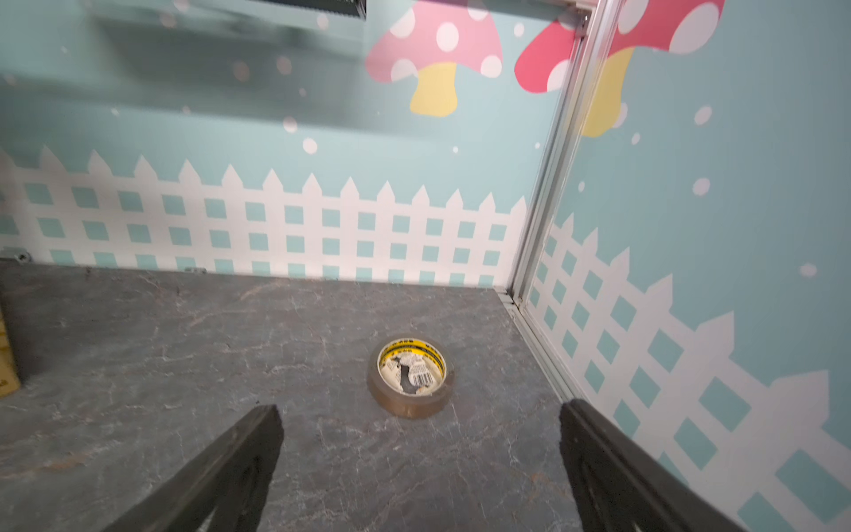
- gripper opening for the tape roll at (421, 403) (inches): 4
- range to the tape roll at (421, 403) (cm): 31
